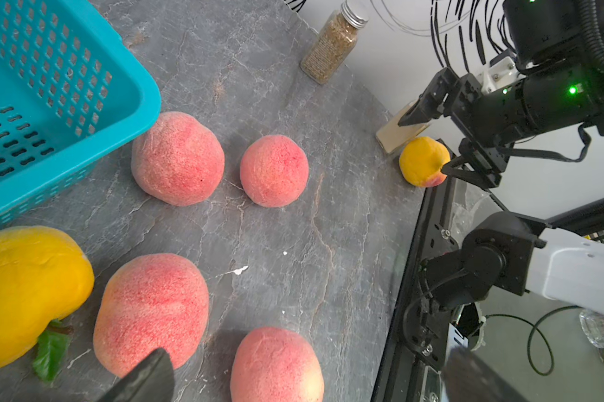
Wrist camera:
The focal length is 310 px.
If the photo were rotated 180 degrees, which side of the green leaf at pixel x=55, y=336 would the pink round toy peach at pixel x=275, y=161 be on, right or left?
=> left
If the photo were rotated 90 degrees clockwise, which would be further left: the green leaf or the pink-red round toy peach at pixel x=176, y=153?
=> the green leaf
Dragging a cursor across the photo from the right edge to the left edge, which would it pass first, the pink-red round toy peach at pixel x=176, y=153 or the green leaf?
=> the pink-red round toy peach
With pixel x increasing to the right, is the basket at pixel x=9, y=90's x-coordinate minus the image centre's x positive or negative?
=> negative
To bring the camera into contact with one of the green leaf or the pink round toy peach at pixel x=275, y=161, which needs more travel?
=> the pink round toy peach
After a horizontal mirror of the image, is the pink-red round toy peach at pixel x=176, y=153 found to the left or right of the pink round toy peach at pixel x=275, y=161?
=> right
